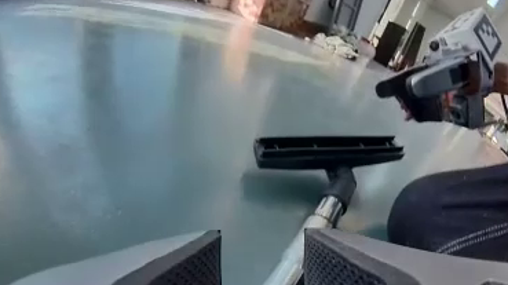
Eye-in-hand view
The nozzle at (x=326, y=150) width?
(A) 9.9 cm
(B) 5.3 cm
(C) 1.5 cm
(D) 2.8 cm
(B) 5.3 cm
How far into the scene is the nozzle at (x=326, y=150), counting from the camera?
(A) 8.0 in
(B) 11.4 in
(B) 11.4 in
